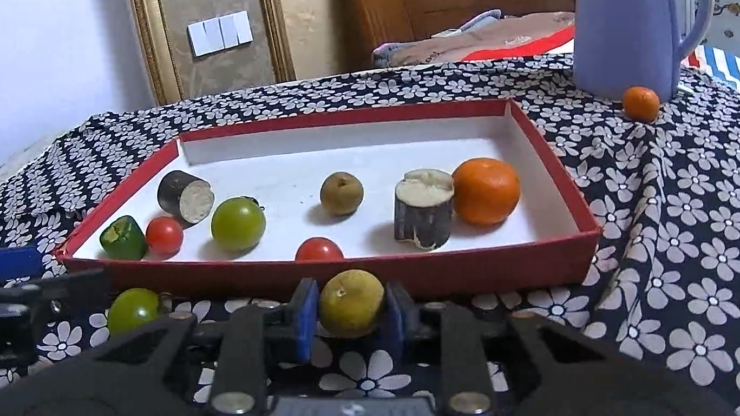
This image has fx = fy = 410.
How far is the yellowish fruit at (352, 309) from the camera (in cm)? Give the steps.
Physical size ≈ 2.3 cm
Endpoints: (352, 269), (352, 338)
Apparent size = 338 - 269 = 69 px
Depth = focal length * physical size / apparent size = 410 * 2.3 / 69 = 13.7 cm
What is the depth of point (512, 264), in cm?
17.5
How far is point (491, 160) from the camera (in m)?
0.23
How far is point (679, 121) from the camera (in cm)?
32.6
